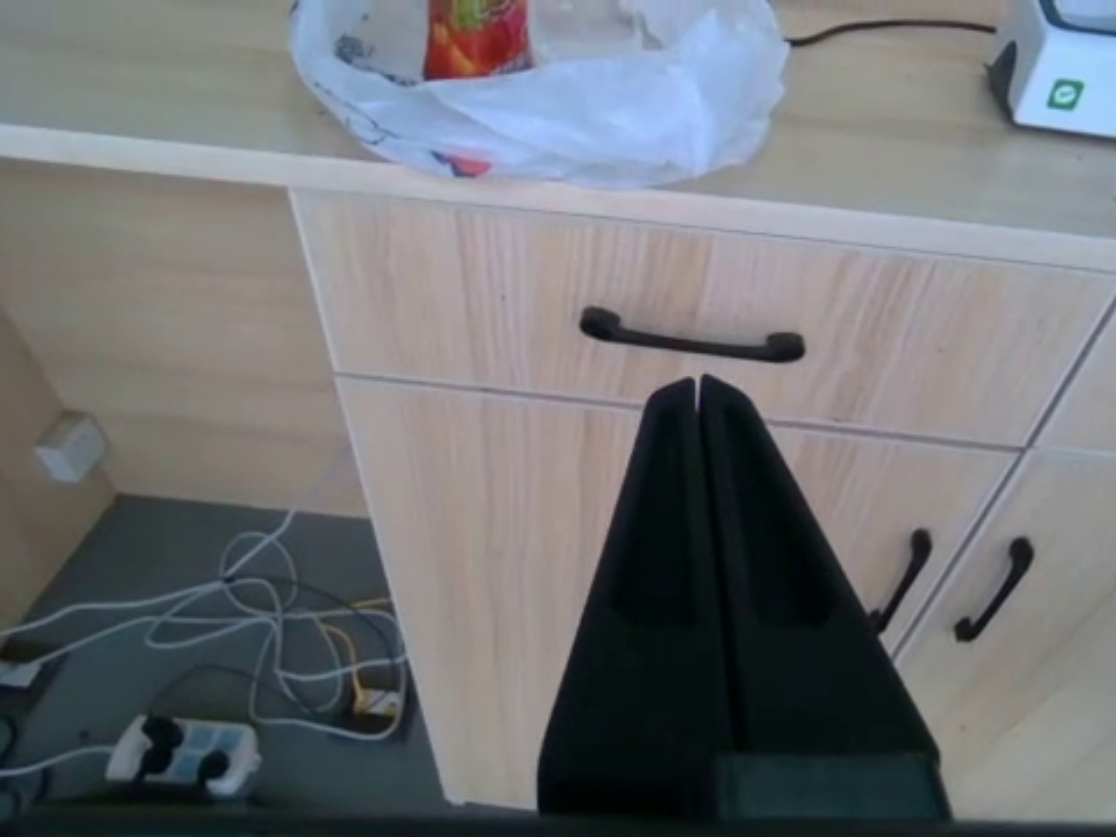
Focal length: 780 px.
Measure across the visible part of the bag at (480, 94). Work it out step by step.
True size ~ 21.4 cm
Edge pixels: (317, 94), (782, 94)
Apparent size = 782 - 317 = 465 px
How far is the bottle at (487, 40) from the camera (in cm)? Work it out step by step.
True size ~ 5.0 cm
Edge pixels: (428, 40), (528, 40)
Apparent size = 528 - 428 = 100 px
Depth = focal length * true size / apparent size = 780 * 5.0 / 100 = 39.0 cm
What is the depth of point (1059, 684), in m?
0.667
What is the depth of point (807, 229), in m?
0.384
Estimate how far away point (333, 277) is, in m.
0.431
